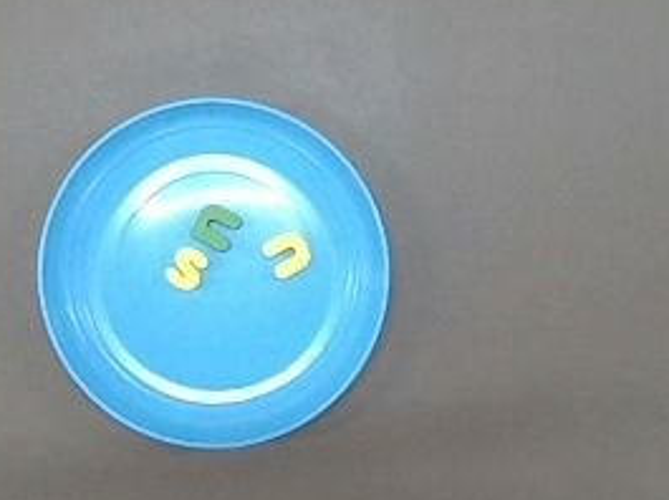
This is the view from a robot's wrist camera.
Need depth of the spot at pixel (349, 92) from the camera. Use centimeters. 57.3 cm
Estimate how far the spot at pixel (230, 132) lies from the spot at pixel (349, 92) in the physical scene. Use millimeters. 73 mm
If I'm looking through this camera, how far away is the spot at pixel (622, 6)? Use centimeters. 58.4 cm
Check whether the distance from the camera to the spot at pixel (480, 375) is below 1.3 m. yes
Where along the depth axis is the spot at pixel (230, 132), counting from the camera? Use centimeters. 55.9 cm
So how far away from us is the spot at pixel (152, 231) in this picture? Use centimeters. 56.0 cm
